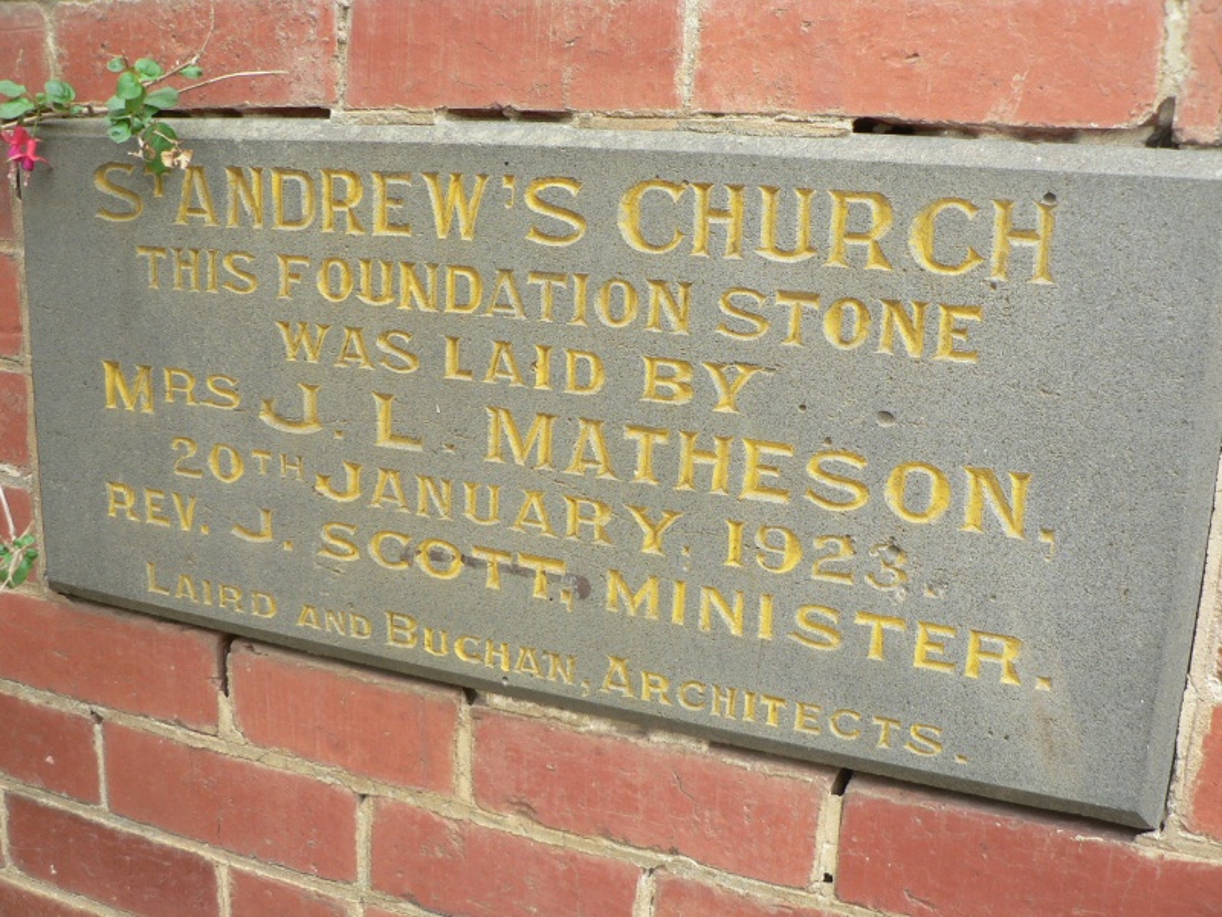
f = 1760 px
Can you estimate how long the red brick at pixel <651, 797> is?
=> 8.5 inches
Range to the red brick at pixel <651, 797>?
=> 43.3 inches
